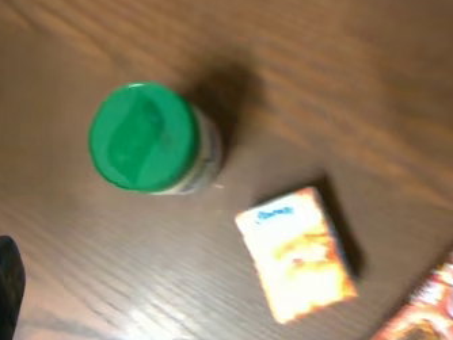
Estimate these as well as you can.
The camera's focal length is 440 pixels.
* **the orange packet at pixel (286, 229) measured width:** 6 cm.
